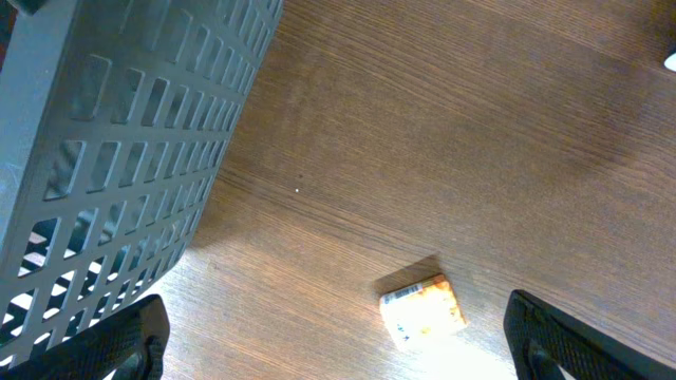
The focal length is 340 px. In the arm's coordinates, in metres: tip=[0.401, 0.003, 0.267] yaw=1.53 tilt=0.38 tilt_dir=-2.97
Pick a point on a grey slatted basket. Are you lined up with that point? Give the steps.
Grey slatted basket: at (130, 70)
Spot straight below the gripper: (360, 202)
Offset right in the picture ≈ -0.097 m
Offset up in the picture ≈ 0.082 m
Picture right, in the arm's axes = (cos(yaw), sin(yaw)) = (cos(1.53), sin(1.53)) = (0.041, 0.999)
Picture up, in the arm's axes = (-sin(yaw), cos(yaw)) = (-0.999, 0.041)
Move = offset right × picture right + offset up × picture up = -0.097 × (0.041, 0.999) + 0.082 × (-0.999, 0.041) = (-0.086, -0.094) m
New position = tip + move = (0.401, 0.003) + (-0.086, -0.094) = (0.315, -0.091) m
Length of the move = √((-0.086)² + (-0.094)²) = 0.127 m
Lined up (within 0.02 m)? 0.127 ≥ 0.02, so no
